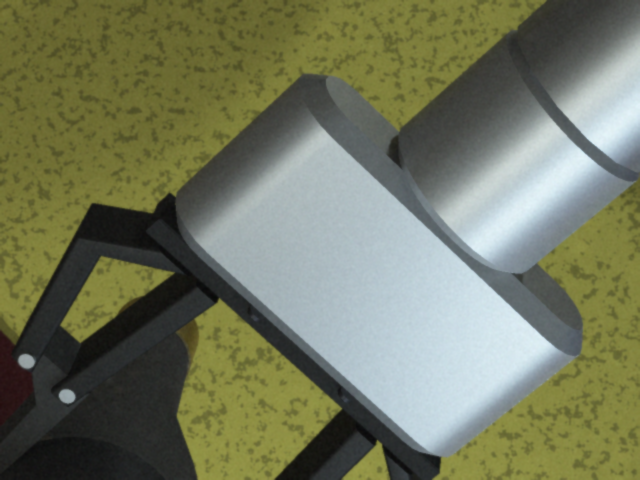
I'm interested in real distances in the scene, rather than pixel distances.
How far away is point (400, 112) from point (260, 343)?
0.14 metres

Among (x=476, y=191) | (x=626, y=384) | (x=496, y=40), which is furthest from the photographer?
(x=496, y=40)

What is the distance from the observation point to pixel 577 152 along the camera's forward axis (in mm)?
480

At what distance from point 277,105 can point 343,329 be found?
0.205ft

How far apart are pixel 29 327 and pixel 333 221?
92mm

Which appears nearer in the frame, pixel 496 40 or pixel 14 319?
pixel 14 319

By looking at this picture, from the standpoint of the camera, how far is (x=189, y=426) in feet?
2.99

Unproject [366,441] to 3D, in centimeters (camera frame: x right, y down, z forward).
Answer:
(1.3, 5.5, 53.8)

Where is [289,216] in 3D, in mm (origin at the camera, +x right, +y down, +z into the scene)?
(-8, -6, 507)

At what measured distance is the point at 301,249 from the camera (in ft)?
1.68

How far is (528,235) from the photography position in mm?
494

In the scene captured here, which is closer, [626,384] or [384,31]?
[626,384]

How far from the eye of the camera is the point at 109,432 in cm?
56.6

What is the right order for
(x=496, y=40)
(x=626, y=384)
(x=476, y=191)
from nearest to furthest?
(x=476, y=191) → (x=626, y=384) → (x=496, y=40)

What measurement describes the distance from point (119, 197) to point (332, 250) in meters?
0.46

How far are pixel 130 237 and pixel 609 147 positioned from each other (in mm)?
131

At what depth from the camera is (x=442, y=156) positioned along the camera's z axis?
492 millimetres

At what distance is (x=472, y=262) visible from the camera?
0.51m

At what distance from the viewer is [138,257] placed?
1.712 feet

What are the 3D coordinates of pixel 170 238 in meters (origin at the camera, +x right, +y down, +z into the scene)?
(-0.040, 0.000, 0.521)

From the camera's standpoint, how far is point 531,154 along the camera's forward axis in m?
0.48

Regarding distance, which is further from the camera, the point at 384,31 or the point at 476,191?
the point at 384,31

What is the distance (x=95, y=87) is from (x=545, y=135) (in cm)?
53.1
